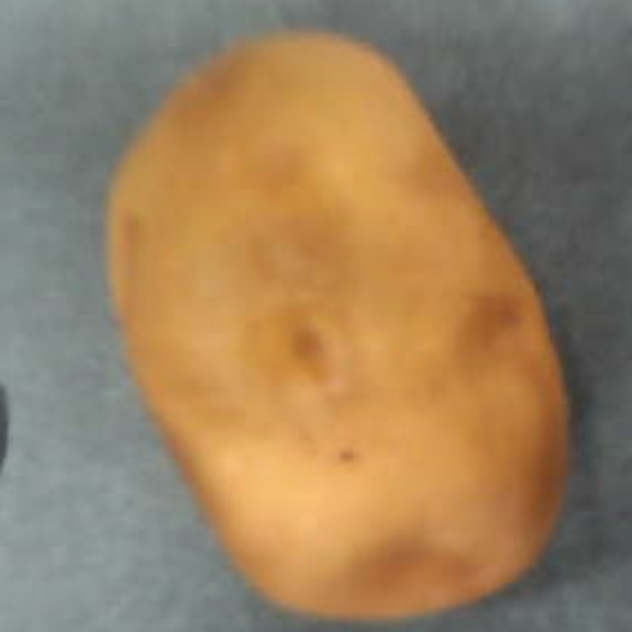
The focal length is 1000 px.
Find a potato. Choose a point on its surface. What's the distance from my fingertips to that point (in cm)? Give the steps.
Where the fingertips would meet: at (369, 398), depth ≈ 13.4 cm
Potato: at (333, 331), depth ≈ 13.3 cm
Ahead = object depth - fingertip depth = 13.3 - 13.4 = -0.1 cm
Right of the fingertips ≈ -0.5 cm
Down from the fingertips ≈ -0.9 cm
Total distance = √(ahead² + right² + down²) = √((-0.1)² + (-0.5)² + (-0.9)²) = 1.0 cm
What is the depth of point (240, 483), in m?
0.137
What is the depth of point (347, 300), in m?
0.134
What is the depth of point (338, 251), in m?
0.136
